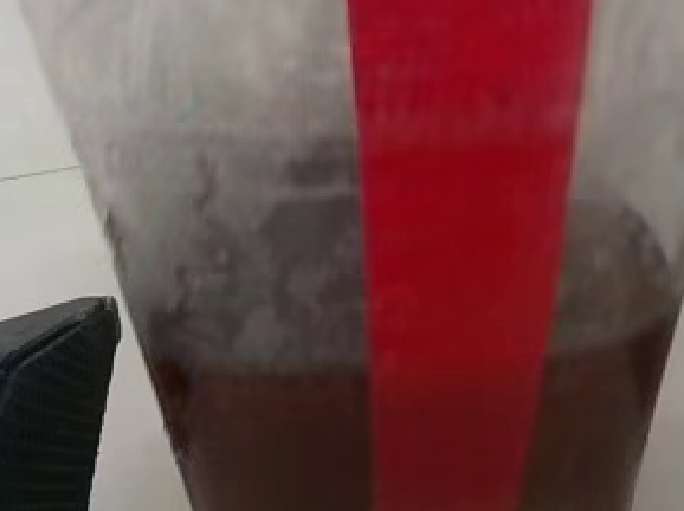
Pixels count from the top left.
viewer distance to the point at (659, 348): 8.2 cm
closer: the point at (88, 427) or the point at (349, 386): the point at (349, 386)
the point at (597, 486) distance from lens: 8.8 cm
the point at (349, 386) distance from the point at (599, 479): 3.1 cm
depth reading for the point at (599, 479): 8.7 cm
the point at (410, 415) depth from viewpoint: 7.2 cm
